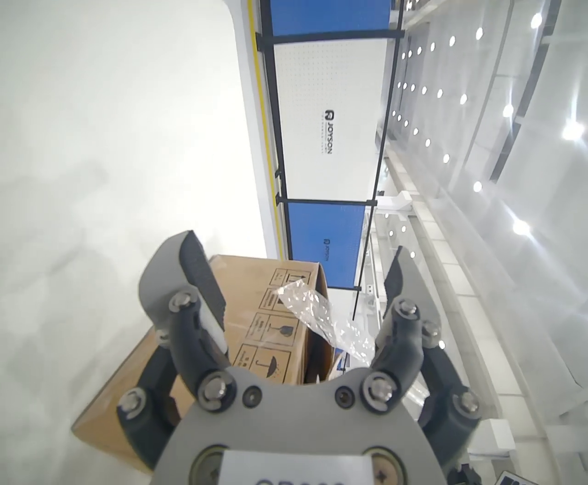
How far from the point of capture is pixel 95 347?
0.171m

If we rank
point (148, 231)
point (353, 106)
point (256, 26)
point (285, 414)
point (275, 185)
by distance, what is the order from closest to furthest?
point (285, 414), point (148, 231), point (256, 26), point (353, 106), point (275, 185)

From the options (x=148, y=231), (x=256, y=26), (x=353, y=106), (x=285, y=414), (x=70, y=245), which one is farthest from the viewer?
(x=353, y=106)

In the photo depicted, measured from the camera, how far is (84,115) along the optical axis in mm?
151

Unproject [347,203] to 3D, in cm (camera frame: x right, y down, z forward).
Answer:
(55.1, -44.4, 252.3)

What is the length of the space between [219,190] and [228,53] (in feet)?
0.696

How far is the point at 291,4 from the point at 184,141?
6.841 ft

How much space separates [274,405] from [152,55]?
302 millimetres

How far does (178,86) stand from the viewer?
0.238 metres

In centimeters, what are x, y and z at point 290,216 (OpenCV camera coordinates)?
(-12.2, -32.9, 275.4)

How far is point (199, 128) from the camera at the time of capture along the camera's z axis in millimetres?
281

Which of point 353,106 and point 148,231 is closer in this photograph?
point 148,231

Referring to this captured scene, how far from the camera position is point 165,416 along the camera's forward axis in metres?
0.065

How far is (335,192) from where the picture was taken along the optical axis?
8.094 ft

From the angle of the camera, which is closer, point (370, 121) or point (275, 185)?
point (370, 121)

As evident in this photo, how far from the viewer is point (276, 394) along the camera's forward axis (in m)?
0.064

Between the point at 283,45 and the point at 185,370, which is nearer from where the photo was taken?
the point at 185,370

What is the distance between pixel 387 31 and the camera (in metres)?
1.552

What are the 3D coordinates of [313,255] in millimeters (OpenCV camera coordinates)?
(197, 185, 3072)

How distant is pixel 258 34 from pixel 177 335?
2.286m

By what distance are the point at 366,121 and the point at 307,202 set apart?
1.030 m

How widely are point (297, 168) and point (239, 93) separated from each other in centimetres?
207.0

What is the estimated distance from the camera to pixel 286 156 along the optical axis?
2.301m
